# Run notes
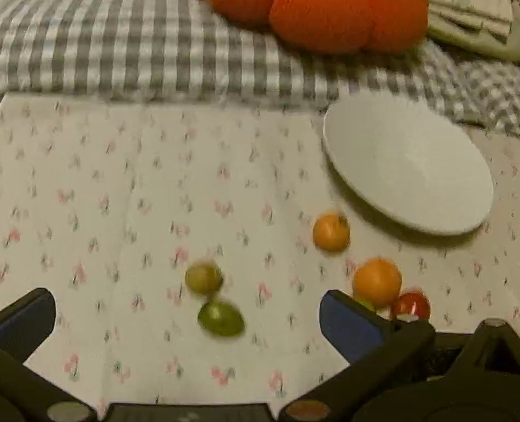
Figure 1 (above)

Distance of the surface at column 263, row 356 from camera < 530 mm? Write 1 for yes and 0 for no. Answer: 1
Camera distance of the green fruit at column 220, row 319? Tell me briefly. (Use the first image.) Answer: 290 mm from the camera.
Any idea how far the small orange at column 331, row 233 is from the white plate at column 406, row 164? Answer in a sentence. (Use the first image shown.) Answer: That's roughly 173 mm.
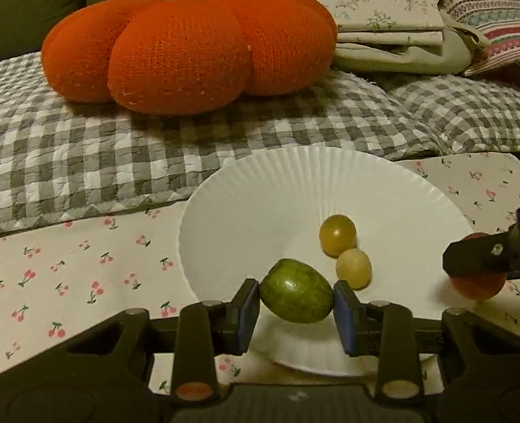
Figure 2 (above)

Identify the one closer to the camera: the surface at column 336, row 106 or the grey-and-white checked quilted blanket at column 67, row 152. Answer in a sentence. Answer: The closer one is the grey-and-white checked quilted blanket at column 67, row 152.
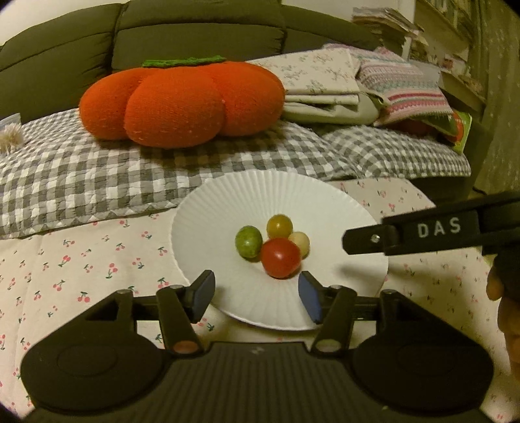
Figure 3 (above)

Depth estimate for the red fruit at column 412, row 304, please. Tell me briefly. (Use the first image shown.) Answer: Approximately 315 mm.
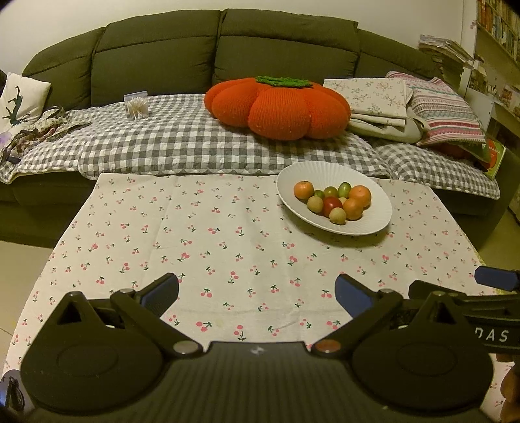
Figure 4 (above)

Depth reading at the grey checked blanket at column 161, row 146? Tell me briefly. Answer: About 468 mm from the camera.
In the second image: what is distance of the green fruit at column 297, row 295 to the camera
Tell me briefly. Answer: 142 mm from the camera.
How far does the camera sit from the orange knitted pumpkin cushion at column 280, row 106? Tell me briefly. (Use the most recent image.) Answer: Somewhere near 443 mm.
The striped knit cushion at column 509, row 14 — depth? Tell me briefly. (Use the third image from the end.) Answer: 440 mm, roughly.
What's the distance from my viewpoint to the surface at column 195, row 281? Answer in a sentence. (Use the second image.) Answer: It's roughly 197 mm from the lens.
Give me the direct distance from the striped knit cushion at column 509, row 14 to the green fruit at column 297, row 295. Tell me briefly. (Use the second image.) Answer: Around 650 mm.
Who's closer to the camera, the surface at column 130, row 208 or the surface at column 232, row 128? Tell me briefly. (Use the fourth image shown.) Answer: The surface at column 130, row 208.
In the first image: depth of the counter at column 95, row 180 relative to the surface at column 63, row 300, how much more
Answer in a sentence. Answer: It's 82 mm farther away.
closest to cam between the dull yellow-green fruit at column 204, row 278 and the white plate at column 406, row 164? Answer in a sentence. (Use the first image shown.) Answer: The dull yellow-green fruit is nearer the lens.
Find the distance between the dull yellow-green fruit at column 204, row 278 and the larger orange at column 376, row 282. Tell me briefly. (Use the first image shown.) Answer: About 140 mm, straight-line.
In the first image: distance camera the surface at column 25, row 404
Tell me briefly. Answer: Approximately 57 mm.
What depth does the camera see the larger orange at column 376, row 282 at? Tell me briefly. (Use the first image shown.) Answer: Roughly 325 mm.
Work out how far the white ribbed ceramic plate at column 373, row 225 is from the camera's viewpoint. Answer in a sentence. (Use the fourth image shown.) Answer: The white ribbed ceramic plate at column 373, row 225 sits about 355 mm away.
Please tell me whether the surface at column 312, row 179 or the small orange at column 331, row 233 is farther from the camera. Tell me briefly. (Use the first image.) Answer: Looks like the surface at column 312, row 179.
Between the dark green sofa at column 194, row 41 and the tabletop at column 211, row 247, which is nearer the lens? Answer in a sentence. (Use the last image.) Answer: The tabletop is nearer the lens.
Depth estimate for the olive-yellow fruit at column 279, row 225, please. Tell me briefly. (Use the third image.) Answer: Roughly 249 mm.
